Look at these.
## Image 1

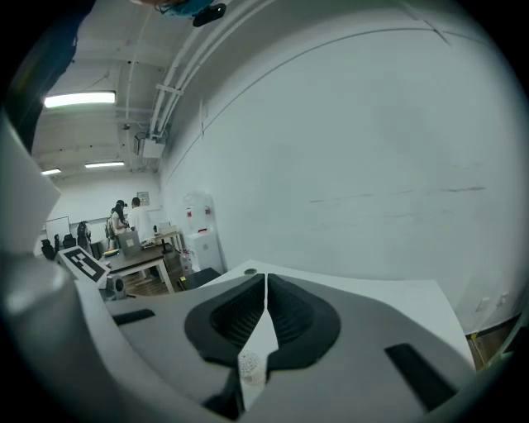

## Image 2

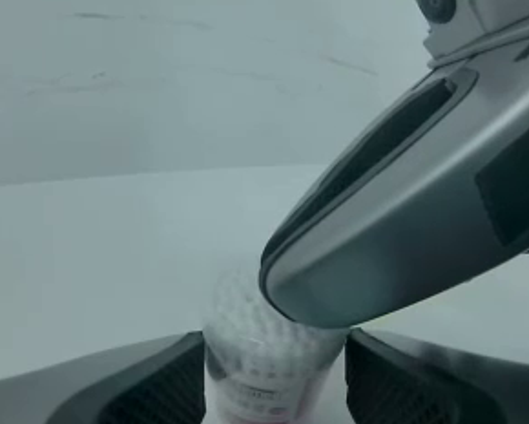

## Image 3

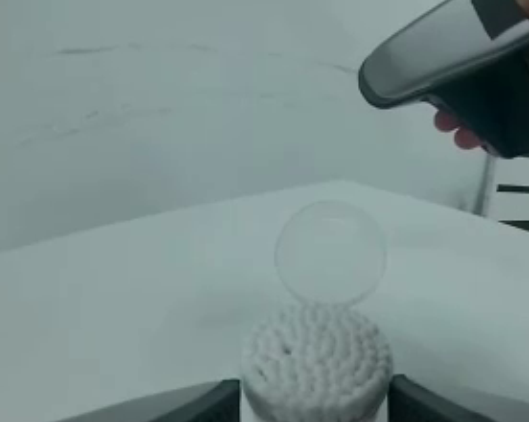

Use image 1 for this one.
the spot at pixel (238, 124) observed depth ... 93.9 cm
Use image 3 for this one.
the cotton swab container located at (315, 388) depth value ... 7.3 cm
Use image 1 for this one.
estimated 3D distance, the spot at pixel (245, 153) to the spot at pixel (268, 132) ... 25.8 cm
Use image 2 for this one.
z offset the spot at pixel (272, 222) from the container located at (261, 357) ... 29.2 cm
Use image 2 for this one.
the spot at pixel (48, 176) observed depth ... 53.8 cm
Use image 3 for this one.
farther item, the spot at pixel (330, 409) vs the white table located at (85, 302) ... The white table located at (85, 302)
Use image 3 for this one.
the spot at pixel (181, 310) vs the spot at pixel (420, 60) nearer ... The spot at pixel (420, 60)
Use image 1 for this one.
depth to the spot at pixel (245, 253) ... 112.1 cm
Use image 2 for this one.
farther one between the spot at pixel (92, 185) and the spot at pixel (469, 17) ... The spot at pixel (92, 185)
